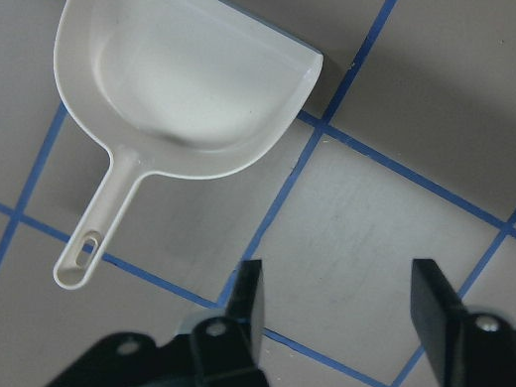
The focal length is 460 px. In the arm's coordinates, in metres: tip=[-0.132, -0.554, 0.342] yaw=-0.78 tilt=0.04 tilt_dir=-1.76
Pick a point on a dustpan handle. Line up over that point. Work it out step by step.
Dustpan handle: at (77, 261)
Where the gripper would land: (316, 127)
Gap right in the image ≈ -0.242 m
Gap up in the image ≈ -0.122 m
Image right, in the arm's axes = (cos(yaw), sin(yaw)) = (cos(-0.78), sin(-0.78)) = (0.711, -0.703)
Image up, in the arm's axes = (-sin(yaw), cos(yaw)) = (0.703, 0.711)
Move = gap right × image right + gap up × image up = -0.242 × (0.711, -0.703) + (-0.122) × (0.703, 0.711) = (-0.258, 0.083) m
New position = tip + move = (-0.132, -0.554) + (-0.258, 0.083) = (-0.390, -0.471) m
Distance to move = √((-0.258)² + 0.083²) = 0.271 m
Already lined up (within 0.02 m)? 0.271 ≥ 0.02, so no
